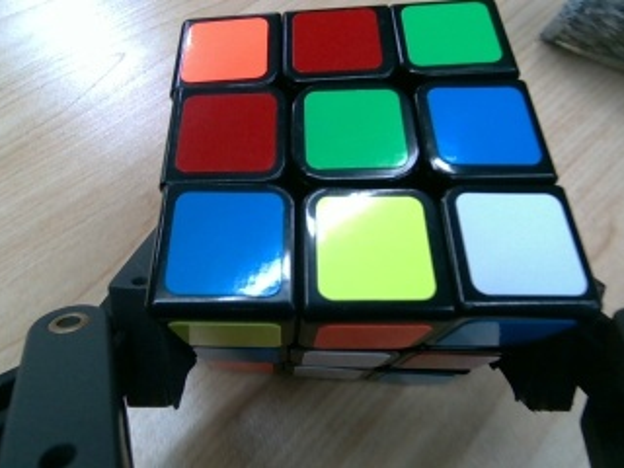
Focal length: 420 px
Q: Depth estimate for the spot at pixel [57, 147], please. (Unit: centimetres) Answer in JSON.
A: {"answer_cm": 13.3}
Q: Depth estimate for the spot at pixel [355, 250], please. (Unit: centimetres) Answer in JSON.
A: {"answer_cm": 5.7}
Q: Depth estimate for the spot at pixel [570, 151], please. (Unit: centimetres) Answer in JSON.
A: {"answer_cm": 13.6}
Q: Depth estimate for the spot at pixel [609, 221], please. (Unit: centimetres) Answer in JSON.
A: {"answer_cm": 12.4}
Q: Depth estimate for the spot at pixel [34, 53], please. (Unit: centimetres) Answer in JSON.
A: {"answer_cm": 15.3}
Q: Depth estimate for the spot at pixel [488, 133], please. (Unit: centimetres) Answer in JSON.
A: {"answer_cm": 6.5}
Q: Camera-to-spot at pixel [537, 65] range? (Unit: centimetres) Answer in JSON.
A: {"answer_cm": 15.3}
